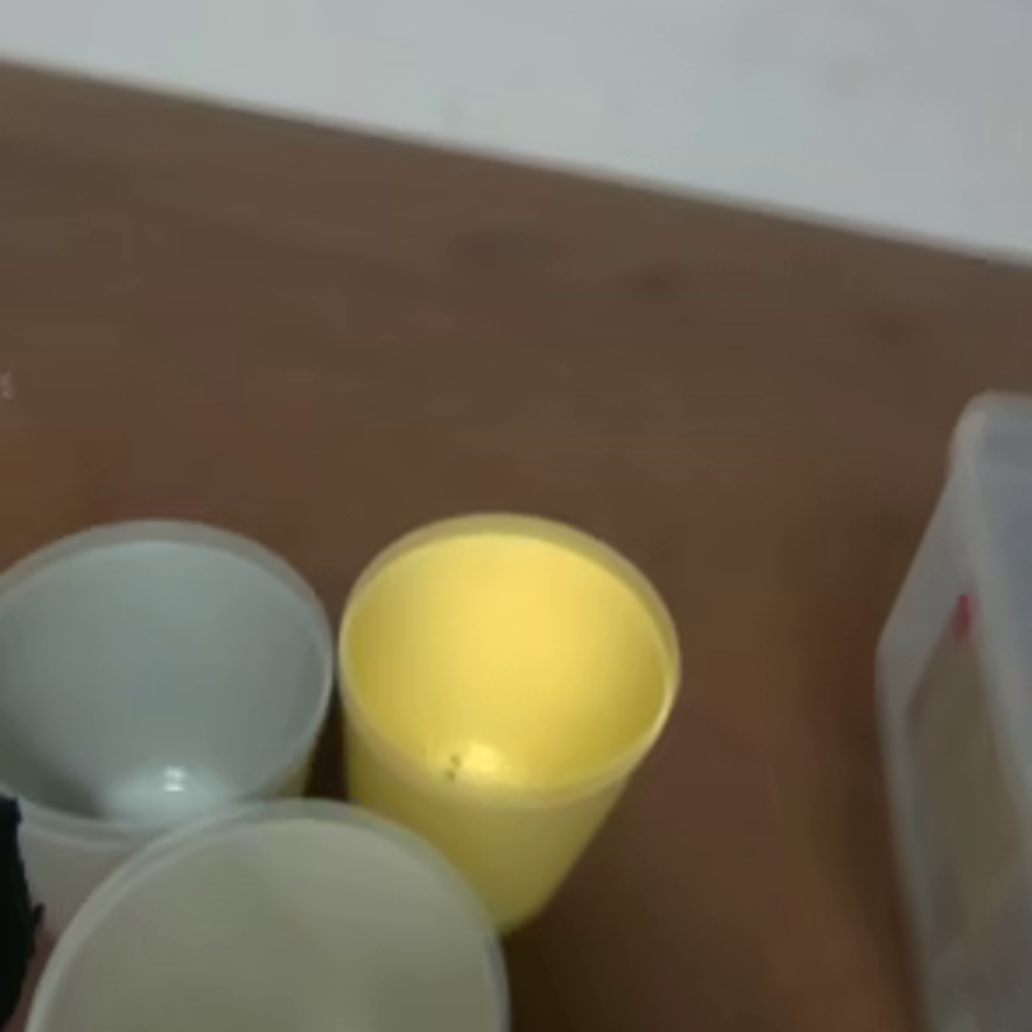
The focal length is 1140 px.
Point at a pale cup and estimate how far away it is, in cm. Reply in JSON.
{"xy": [267, 939], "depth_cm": 22.4}
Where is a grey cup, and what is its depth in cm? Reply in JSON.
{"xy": [138, 669], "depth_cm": 28.5}
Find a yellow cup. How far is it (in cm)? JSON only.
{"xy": [509, 669], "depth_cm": 30.8}
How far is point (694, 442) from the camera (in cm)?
46.5
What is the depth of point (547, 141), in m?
0.61
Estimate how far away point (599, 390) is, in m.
0.48
